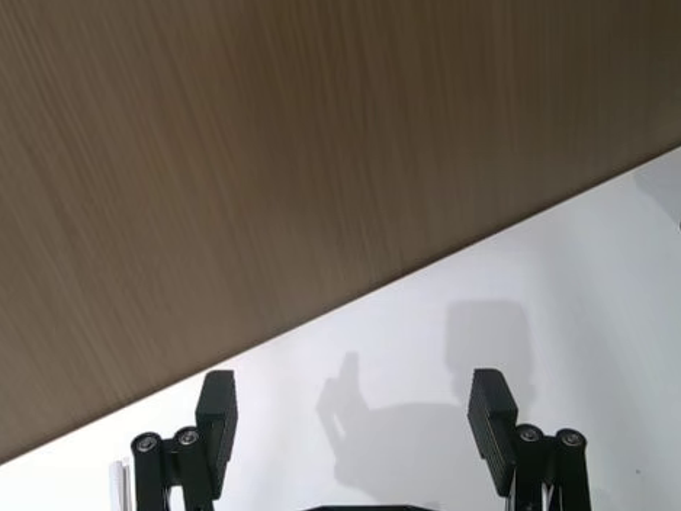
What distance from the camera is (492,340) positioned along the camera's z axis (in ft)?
1.073

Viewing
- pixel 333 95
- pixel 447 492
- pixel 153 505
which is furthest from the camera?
pixel 333 95

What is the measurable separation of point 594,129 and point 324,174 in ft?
0.856

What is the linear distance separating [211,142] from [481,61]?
207 mm

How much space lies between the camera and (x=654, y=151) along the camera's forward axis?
1.795 feet

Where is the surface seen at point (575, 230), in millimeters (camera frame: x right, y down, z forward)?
(180, -19, 440)

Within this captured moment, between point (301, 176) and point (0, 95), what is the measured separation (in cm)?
17.7

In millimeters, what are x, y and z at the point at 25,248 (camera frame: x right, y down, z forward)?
(-177, -4, 317)

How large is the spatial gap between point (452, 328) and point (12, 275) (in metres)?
0.255

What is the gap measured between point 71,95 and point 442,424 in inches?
10.05

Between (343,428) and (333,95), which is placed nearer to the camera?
(343,428)

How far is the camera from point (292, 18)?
0.341m

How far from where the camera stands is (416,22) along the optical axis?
381mm

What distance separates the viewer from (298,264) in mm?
408

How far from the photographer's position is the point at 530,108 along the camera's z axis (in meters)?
0.457

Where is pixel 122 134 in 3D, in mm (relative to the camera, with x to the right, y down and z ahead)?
(-122, -68, 319)

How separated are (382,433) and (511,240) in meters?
0.216

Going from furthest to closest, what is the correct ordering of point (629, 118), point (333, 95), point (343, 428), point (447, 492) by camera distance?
point (629, 118)
point (333, 95)
point (343, 428)
point (447, 492)

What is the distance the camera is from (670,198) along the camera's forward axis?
463 millimetres

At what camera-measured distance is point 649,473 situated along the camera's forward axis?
24.3cm

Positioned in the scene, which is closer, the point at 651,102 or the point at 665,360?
the point at 665,360

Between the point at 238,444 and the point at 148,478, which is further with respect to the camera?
the point at 238,444

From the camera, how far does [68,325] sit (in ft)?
1.131
